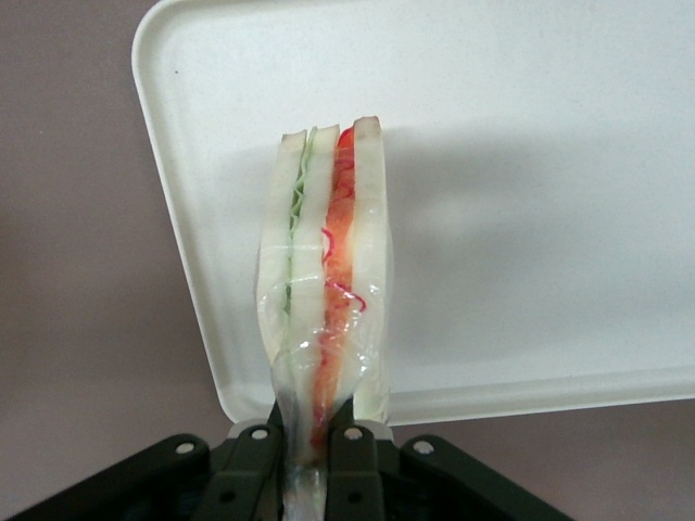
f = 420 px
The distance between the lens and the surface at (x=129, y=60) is 21.9 centimeters.
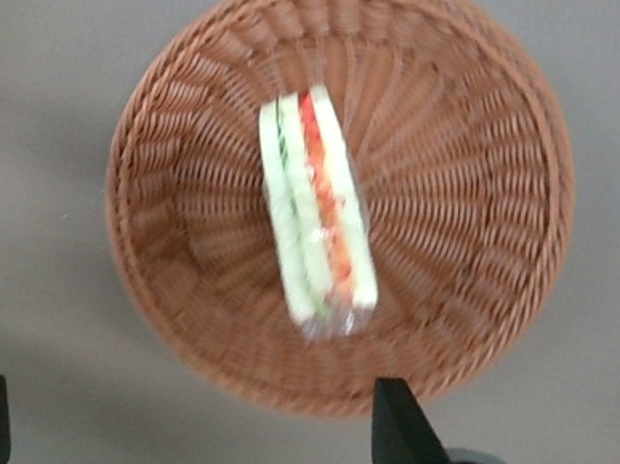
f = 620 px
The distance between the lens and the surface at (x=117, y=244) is 39.6 centimeters.
